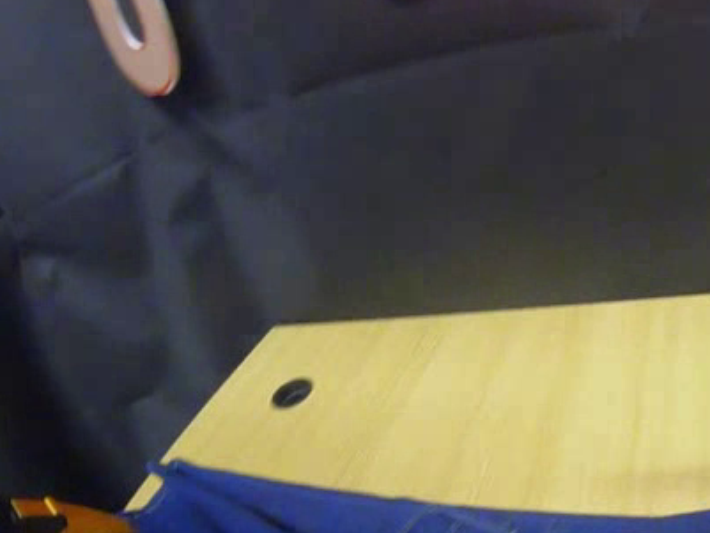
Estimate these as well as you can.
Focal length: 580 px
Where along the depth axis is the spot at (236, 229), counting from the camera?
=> Looks like 0.726 meters.
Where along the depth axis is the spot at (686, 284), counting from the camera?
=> Looks like 0.497 meters.
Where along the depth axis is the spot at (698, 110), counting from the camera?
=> Looks like 0.381 meters.
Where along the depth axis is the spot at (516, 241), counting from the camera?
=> Looks like 0.557 meters.
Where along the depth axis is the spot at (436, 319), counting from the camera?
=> Looks like 0.667 meters.
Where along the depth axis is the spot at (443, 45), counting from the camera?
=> Looks like 0.453 meters.
